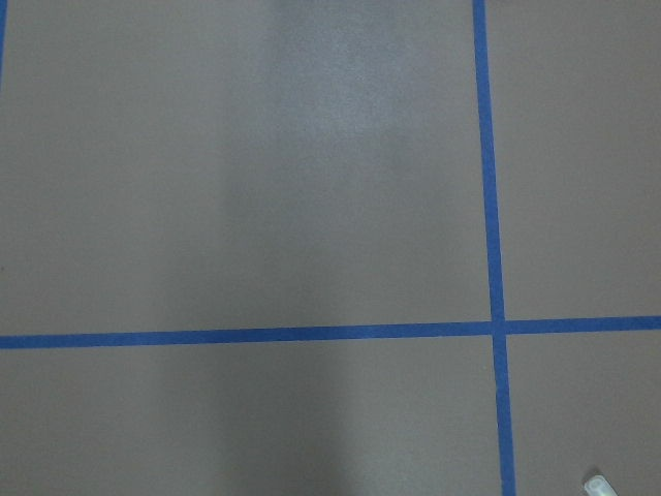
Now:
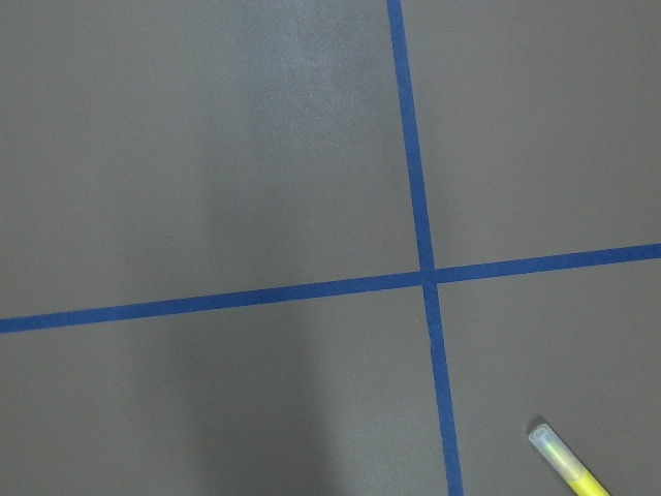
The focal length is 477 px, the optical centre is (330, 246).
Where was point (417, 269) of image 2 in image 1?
[488, 319]
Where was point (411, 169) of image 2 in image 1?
[487, 226]
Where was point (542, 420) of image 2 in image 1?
[598, 471]
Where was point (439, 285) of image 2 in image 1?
[508, 336]
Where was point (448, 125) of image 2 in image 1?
[524, 188]
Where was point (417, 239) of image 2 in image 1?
[489, 291]
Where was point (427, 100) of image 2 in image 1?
[505, 163]
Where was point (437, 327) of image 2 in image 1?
[503, 375]
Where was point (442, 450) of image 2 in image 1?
[501, 492]
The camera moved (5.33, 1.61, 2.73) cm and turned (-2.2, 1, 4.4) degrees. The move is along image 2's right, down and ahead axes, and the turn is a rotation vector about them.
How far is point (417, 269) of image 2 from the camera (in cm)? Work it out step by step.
Same point in image 1: (488, 319)
Lens distortion: small
With the camera's turn undone = (488, 319) rotated by (2.2, -1, -4.4) degrees = (482, 288)
Shift in x = 482 - 417 = 65 px
Pixels from centre = 482 - 330 = 152 px
Depth = (focal length * move right - pixels from centre * move ahead) / shift = (477 * 5.33 - 152 * 2.73) / 65 = (2542.41 - 414.96) / 65 = 2127.45 / 65 = 32.7 cm
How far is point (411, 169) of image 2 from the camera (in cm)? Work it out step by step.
Same point in image 1: (487, 226)
Lens distortion: small
With the camera's turn undone = (487, 226) rotated by (2.2, -1, -4.4) degrees = (476, 196)
Shift in x = 476 - 411 = 65 px
Pixels from centre = 476 - 330 = 146 px
Depth = (focal length * move right - pixels from centre * move ahead) / shift = (477 * 5.33 - 146 * 2.73) / 65 = (2542.41 - 398.58) / 65 = 2143.83 / 65 = 33.0 cm
